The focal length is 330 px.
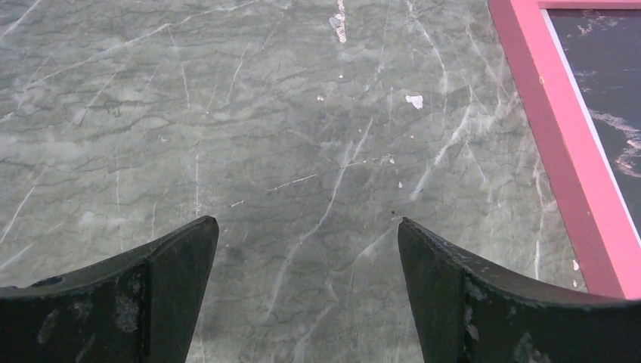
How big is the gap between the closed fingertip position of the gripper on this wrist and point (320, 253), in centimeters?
3.4

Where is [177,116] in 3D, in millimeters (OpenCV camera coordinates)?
(-86, -41, 196)

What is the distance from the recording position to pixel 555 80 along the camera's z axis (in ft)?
0.687

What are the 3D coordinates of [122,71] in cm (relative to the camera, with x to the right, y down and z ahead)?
(-12.4, -7.1, 20.3)

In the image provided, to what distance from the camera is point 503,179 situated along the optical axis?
202 millimetres

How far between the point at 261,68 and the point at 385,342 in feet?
0.586

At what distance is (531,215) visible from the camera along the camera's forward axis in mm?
195

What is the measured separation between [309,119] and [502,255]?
13.8cm

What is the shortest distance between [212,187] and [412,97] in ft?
0.458

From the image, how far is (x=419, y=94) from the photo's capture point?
0.218 metres

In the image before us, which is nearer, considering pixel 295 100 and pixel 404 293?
pixel 404 293

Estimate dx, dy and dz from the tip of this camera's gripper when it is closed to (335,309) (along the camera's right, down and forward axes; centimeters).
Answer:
(1.4, 4.7, 1.7)

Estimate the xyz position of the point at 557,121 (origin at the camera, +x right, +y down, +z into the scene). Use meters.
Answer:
(0.147, -0.038, 0.200)

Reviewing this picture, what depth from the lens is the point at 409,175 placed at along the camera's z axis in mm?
197

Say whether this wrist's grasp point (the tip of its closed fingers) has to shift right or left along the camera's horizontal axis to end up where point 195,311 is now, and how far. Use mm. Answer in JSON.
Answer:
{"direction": "left", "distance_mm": 41}

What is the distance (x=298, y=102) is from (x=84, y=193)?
0.132 m

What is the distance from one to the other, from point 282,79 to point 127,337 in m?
0.171

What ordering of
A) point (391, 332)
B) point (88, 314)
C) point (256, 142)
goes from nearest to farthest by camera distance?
point (88, 314)
point (391, 332)
point (256, 142)

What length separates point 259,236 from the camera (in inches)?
6.93

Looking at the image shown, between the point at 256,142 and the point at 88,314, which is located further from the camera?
the point at 256,142

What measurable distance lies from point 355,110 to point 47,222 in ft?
0.599

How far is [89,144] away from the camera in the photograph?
185 mm

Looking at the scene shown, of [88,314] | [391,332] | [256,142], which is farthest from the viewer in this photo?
[256,142]

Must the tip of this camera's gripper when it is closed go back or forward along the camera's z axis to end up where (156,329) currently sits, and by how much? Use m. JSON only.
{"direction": "back", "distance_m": 0.056}

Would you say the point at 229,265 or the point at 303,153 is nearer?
the point at 229,265

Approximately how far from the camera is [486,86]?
0.742ft

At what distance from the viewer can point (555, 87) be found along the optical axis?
0.207m
